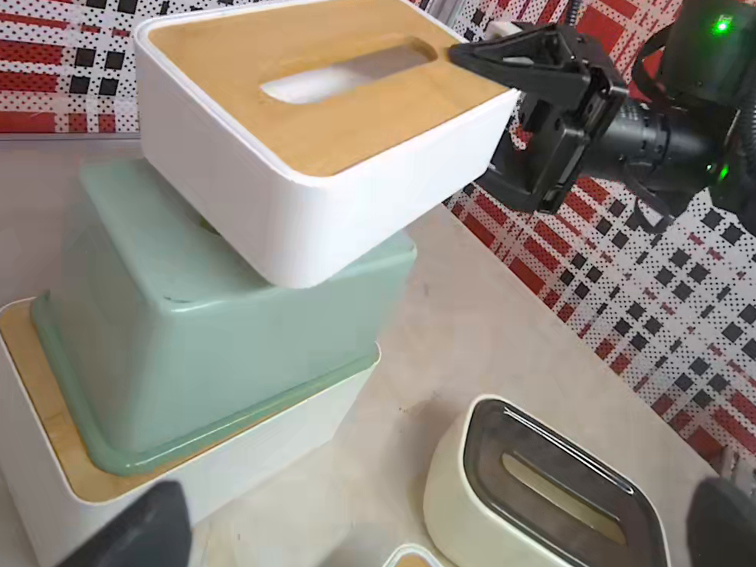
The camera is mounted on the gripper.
- Rotating the image by a half turn, which half holds the bottom box at x=69, y=497, left or right?
- right
- Is the mint-green squarish box at x=181, y=347's pixel x-coordinate less than half the image width?
- yes
